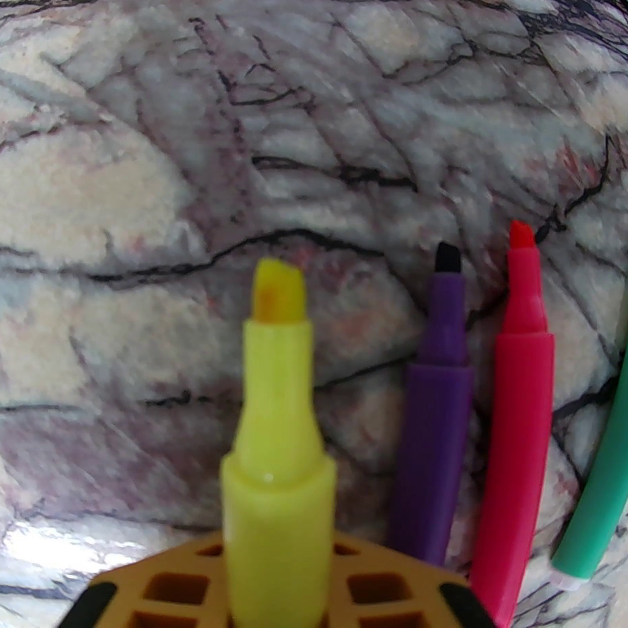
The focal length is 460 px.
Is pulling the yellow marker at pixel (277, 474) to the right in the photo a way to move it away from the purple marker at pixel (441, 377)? No.
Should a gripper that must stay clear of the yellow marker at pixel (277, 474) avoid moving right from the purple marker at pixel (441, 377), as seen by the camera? No.
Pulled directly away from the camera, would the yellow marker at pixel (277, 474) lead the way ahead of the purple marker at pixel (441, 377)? No.
